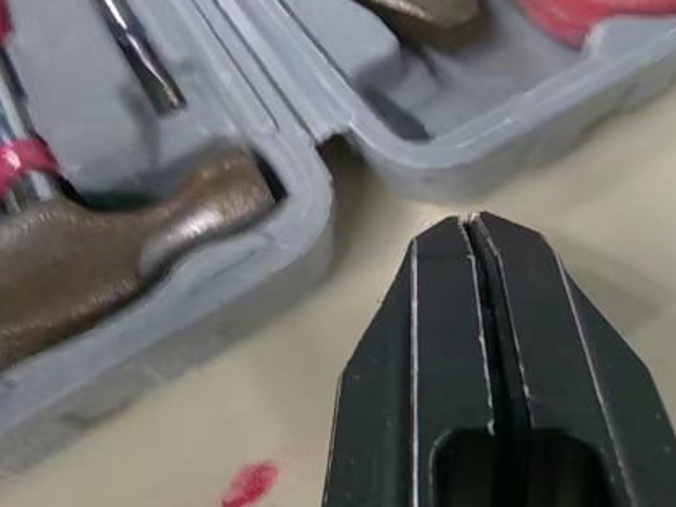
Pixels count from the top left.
Find the distance between the hammer at (82,256) and the camera. I need it in mm. Answer in JSON.

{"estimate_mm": 111}

camera to point (13,403) distance pls
I need it in mm. Answer in JSON.

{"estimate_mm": 99}

is point (220,96) further away than 190 mm from cam
Answer in JSON.

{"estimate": false}

From where this photo was taken, how far away is point (370,279) in mm? Answer in JSON.

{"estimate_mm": 117}

Can you tell how far point (305,77) is from the camera in mm? Answer in JSON.

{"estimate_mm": 120}

Range to point (69,83) in mm? Answer in JSON.

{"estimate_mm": 131}

Depth to point (191,126), please. I need it in mm. Answer in JSON.

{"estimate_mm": 125}

What is the distance between the camera and point (44,281) in mm? Answer in JSON.

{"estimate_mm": 108}

